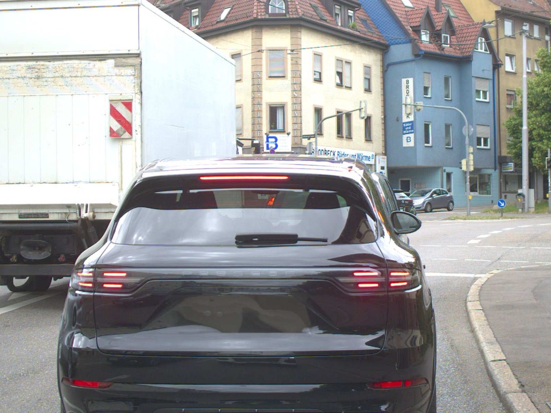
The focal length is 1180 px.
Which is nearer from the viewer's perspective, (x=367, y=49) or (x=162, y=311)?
(x=162, y=311)

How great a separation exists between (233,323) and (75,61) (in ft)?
27.3

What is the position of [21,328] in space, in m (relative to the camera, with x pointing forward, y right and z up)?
(12.09, -2.61, -1.24)

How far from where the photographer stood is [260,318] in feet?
18.1

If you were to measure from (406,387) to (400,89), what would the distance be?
7398 cm

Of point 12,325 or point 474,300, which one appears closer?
point 12,325

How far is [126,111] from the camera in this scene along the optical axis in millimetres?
13156

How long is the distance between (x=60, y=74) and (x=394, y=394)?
861cm

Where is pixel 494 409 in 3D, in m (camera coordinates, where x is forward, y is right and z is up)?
(7.85, 1.45, -1.34)

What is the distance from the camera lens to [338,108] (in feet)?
236

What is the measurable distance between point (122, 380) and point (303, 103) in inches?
2516

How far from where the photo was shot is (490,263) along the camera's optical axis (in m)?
21.1

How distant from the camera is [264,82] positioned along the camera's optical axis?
2720 inches

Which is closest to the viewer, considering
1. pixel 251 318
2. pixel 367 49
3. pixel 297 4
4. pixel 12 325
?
pixel 251 318

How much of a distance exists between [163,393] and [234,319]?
1.63 feet

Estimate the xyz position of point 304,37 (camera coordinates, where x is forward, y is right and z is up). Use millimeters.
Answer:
(69102, 1705, 9849)

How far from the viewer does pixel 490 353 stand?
10023 mm

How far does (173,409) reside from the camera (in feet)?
18.0

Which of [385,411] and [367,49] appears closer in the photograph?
[385,411]

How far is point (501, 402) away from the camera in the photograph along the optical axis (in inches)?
318

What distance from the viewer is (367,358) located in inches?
219

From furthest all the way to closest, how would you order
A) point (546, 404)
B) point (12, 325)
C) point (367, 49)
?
1. point (367, 49)
2. point (12, 325)
3. point (546, 404)

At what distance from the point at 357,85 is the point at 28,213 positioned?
203ft
